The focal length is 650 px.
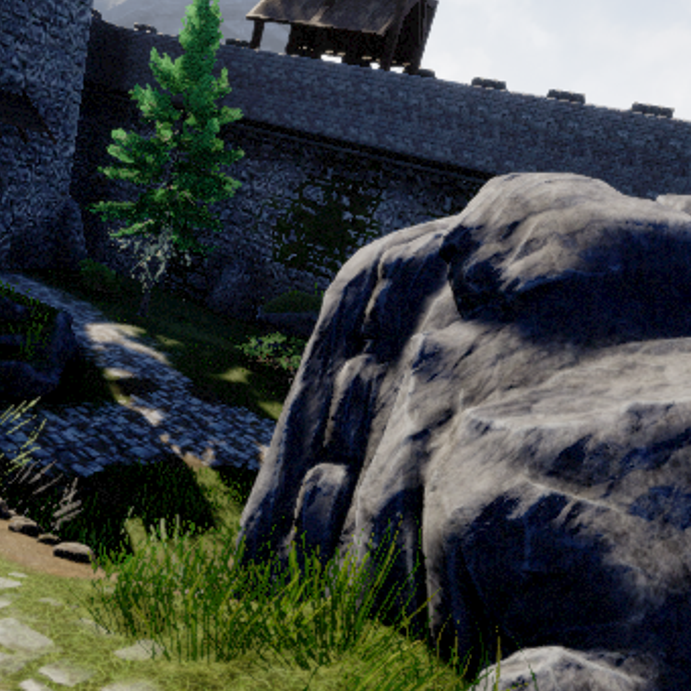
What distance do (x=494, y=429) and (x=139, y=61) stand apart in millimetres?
31540

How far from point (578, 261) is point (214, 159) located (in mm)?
18648

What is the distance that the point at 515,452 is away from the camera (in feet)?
10.4

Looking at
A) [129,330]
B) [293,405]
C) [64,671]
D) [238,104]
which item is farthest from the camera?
[238,104]

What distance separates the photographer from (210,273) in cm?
3019

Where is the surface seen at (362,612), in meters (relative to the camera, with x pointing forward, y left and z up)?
(2.87, -0.07, -1.22)

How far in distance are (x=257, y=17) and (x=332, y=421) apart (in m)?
26.0

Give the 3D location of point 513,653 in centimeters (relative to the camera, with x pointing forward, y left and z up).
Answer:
(276, -71, -132)

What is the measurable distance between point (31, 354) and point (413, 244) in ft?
33.0

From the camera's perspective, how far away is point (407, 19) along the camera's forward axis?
28.4 metres

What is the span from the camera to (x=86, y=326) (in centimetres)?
2007

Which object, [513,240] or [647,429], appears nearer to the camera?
[647,429]

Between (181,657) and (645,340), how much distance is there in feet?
10.1

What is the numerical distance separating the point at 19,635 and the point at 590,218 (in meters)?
4.10

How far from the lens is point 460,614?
9.79ft

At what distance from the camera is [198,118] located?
68.5 feet

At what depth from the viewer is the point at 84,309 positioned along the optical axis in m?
21.8

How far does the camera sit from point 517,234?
4495 mm

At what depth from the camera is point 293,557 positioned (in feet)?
10.8

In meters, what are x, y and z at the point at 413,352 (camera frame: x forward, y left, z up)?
(4.20, -0.40, -0.07)

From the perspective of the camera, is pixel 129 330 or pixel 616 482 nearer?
pixel 616 482

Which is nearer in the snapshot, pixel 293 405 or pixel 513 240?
pixel 513 240

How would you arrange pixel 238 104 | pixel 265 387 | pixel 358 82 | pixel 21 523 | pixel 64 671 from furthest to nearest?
pixel 238 104
pixel 358 82
pixel 265 387
pixel 21 523
pixel 64 671
